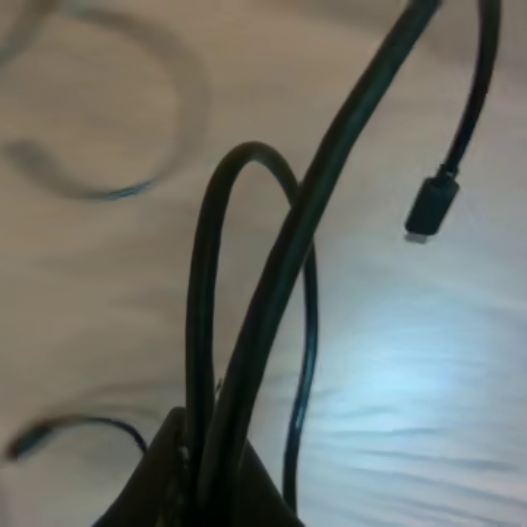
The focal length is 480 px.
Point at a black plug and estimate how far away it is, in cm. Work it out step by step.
Position in the image: (441, 188)
Edges: (416, 236), (448, 170)
Span in pixels = √((448 − 416)² + (236 − 170)²) = 73 px
Real span ≈ 5.1 cm
Distance from the camera = focal length × real span ÷ span in pixels = 480 × 5.1 ÷ 73 = 33.5 cm
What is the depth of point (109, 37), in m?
0.38
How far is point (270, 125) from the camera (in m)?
0.35
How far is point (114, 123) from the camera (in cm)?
37.1
